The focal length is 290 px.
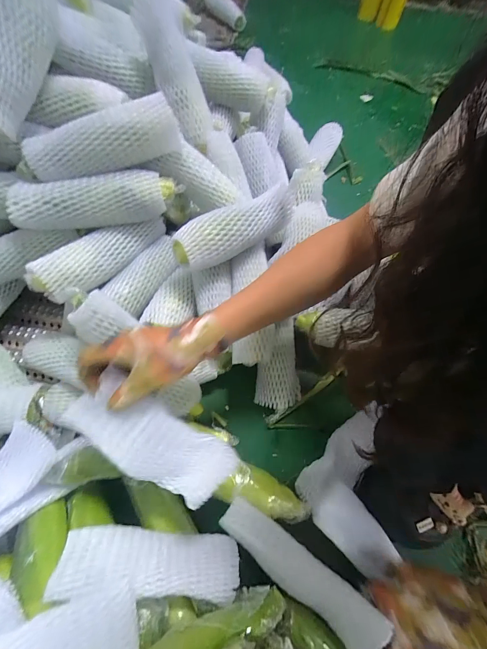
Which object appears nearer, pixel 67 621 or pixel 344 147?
pixel 67 621

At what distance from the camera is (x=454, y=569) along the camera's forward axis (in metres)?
0.424

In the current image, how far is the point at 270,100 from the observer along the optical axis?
1.836 ft

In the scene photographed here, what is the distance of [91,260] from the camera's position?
0.411 m

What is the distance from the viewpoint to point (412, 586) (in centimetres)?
33.2

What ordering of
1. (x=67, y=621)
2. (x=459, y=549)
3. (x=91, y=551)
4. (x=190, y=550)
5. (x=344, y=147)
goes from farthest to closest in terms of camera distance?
(x=344, y=147), (x=459, y=549), (x=190, y=550), (x=91, y=551), (x=67, y=621)

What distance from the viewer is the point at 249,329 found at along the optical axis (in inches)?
12.84

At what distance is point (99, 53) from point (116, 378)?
502 millimetres

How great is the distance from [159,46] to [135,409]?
0.559 m

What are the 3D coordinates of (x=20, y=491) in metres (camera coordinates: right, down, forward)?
(-0.277, 0.208, 0.353)

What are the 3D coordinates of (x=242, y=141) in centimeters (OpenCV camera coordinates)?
(-0.3, -34.3, 53.4)

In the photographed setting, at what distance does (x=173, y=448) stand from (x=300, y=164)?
66.5 cm

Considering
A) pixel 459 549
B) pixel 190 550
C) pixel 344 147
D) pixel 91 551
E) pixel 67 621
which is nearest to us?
pixel 67 621

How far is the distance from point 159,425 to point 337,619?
0.314 metres

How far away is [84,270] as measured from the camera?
406mm

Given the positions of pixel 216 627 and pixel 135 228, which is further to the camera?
pixel 135 228

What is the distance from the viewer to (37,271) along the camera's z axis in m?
0.378

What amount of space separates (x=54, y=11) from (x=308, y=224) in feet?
1.542

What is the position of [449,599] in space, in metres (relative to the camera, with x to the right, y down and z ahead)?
(0.224, 0.299, 0.310)

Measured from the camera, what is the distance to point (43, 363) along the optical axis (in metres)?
0.431

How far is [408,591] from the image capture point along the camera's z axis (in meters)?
0.330

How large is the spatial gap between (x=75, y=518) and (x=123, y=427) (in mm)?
185

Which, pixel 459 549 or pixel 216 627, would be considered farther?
pixel 459 549
